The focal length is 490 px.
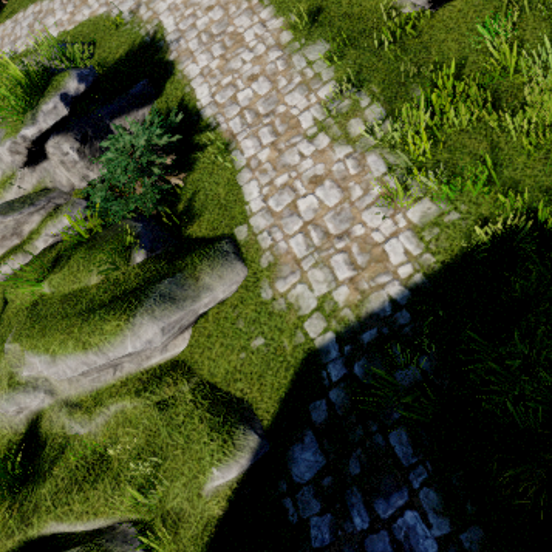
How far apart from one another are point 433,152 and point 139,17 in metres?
8.29

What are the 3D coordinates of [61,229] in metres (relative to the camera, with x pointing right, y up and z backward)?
(-3.44, 0.81, -8.51)

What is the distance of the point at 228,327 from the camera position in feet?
21.3

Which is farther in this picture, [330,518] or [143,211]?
[143,211]

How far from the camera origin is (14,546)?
248 inches

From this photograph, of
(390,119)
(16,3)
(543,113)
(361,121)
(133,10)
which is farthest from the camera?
(16,3)

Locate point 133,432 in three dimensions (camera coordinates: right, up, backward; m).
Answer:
(-1.65, -1.83, -6.34)

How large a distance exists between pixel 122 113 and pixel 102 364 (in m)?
4.93

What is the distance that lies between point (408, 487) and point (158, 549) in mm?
2830

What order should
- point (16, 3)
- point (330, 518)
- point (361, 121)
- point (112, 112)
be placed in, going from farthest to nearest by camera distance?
point (16, 3) → point (112, 112) → point (361, 121) → point (330, 518)

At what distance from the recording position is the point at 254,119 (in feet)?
25.9

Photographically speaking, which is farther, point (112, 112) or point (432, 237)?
point (112, 112)

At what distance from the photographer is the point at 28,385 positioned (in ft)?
23.2

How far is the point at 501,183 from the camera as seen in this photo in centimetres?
548

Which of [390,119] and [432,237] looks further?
[390,119]

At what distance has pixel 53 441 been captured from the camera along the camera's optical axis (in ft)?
22.5

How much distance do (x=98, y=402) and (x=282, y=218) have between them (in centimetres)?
329

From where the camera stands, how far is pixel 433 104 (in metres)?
6.12

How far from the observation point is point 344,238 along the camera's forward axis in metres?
6.18

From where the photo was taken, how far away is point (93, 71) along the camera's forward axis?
8286 mm

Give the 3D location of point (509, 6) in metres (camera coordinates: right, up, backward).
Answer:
(3.21, 3.71, -6.19)

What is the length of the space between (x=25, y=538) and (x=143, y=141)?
5351 millimetres

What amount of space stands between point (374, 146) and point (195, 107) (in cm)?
374
